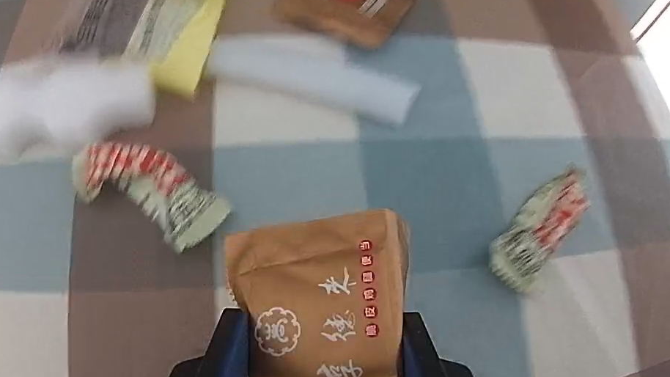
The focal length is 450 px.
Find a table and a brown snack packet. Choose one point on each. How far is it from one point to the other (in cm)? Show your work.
Table: at (540, 82), depth ≈ 22.2 cm
Brown snack packet: at (320, 302), depth ≈ 10.7 cm
Difference in the image plane ≈ 15.5 cm
Depth difference = 22.2 - 10.7 = 11.5 cm
Distance = √(difference in the image plane² + depth difference²) = √(15.5² + 11.5²) = 19.3 cm
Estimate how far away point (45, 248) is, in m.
0.170
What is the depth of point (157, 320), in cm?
16.6
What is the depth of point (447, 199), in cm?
19.4
